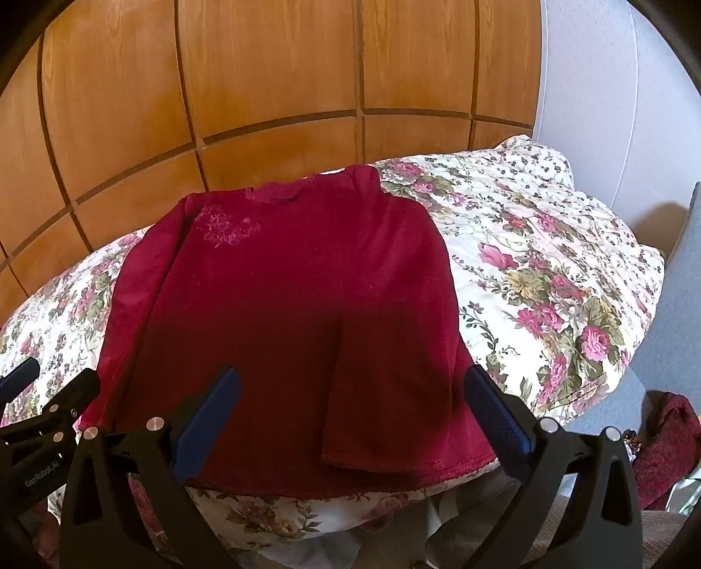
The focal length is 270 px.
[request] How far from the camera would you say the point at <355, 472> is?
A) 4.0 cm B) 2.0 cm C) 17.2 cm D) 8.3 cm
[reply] C
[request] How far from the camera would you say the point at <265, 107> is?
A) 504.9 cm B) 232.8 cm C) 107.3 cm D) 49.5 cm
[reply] D
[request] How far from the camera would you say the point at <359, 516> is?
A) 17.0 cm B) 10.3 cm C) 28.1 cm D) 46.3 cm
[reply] A
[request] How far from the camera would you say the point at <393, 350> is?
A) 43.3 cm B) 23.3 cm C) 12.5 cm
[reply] B
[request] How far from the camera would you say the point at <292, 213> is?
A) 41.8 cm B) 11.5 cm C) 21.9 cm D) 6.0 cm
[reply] A
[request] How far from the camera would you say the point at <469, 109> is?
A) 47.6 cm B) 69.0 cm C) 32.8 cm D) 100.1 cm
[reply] B
